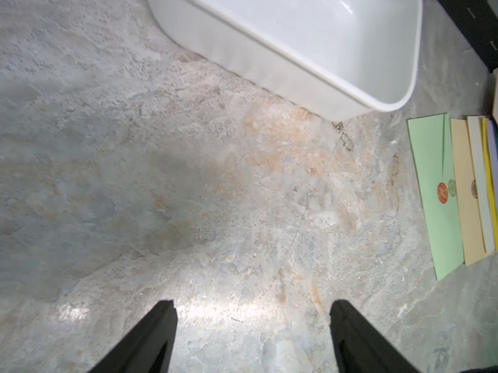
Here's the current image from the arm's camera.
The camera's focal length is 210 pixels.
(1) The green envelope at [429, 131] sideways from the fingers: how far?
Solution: Right 26.1cm
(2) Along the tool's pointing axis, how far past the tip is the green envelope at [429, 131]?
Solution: 24.8cm
